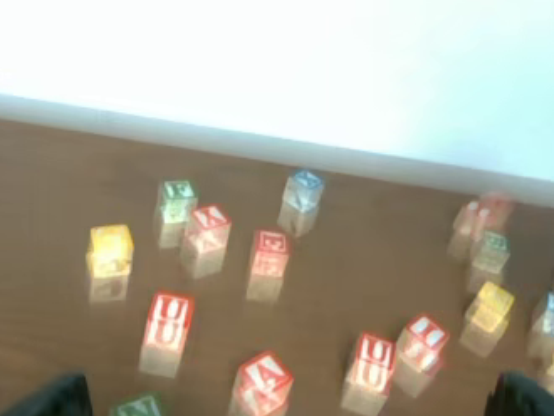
width (the red-bordered cube at (x=266, y=378)): 4 centimetres.
the red-bordered cube at (x=266, y=378) distance from lens: 38 centimetres.
the airplane-sided cube at (x=366, y=391) length estimate: 6 centimetres.
